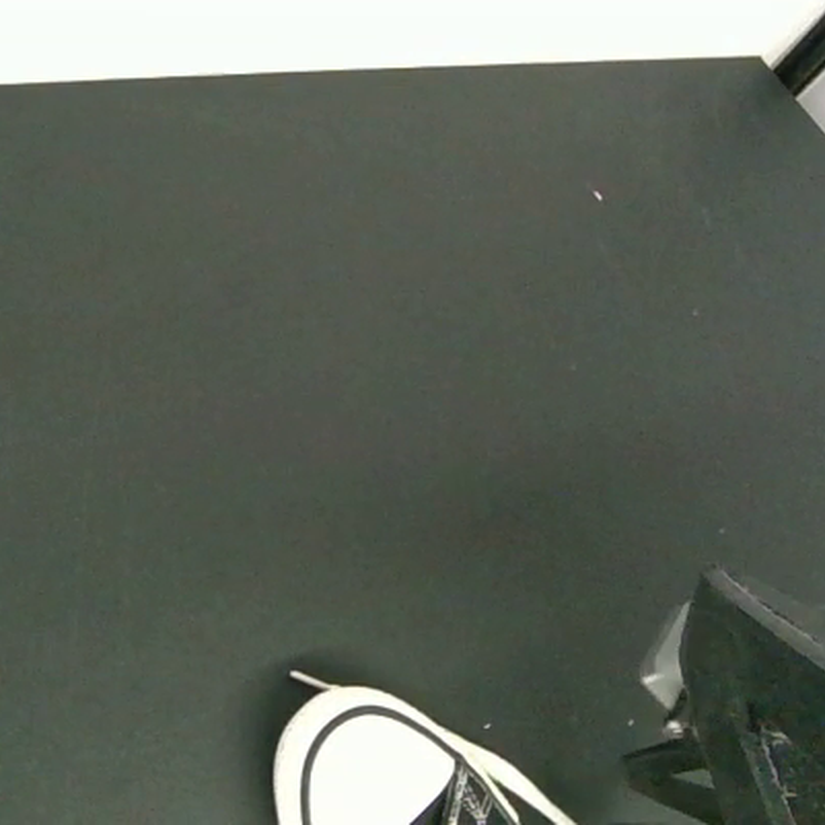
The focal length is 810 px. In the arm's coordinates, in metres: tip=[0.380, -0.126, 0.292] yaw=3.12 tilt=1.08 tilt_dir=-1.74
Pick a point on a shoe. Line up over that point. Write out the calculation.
Shoe: pixel (363, 758)
Spot straight below the gripper: (123, 812)
Gap right in the image ≈ 0.089 m
Gap up in the image ≈ 0.020 m
Image right, in the arm's axes = (cos(yaw), sin(yaw)) = (cos(3.12), sin(3.12)) = (-1.000, 0.022)
Image up, in the arm's axes = (-sin(yaw), cos(yaw)) = (-0.022, -1.000)
Move = gap right × image right + gap up × image up = 0.089 × (-1.000, 0.022) + 0.020 × (-0.022, -1.000) = (-0.089, -0.018) m
Target = tip + move = (0.380, -0.126) + (-0.089, -0.018) = (0.291, -0.144) m
Length of the move = √((-0.089)² + (-0.018)²) = 0.091 m
Lined up before the move (within 0.02 m)? 0.091 ≥ 0.02, so no
